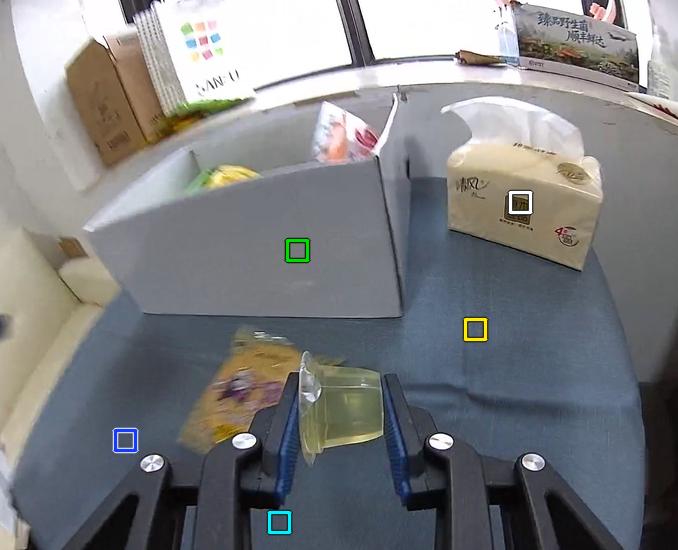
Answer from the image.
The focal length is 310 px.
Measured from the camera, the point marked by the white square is 210 mm away.
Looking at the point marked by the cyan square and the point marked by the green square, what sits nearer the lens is the point marked by the cyan square.
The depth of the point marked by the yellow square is 193 mm.
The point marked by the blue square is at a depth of 180 mm.
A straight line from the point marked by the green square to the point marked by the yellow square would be 129 mm long.
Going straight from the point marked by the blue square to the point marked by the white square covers 373 mm.
